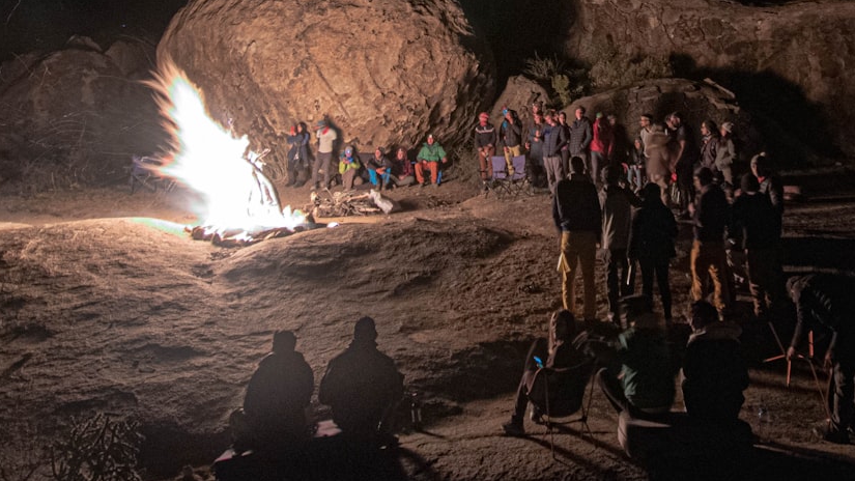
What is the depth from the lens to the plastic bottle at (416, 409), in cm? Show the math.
Edge pixels: (414, 391), (416, 430)
Physical size across the view ≈ 34.4 cm
Apparent size = sqrt((416 - 414)^2 + (430 - 391)^2) = 39 px
Focal length ≈ 680 px
Depth = focal length * physical size / apparent size = 680 * 34.4 / 39 = 599.8 cm
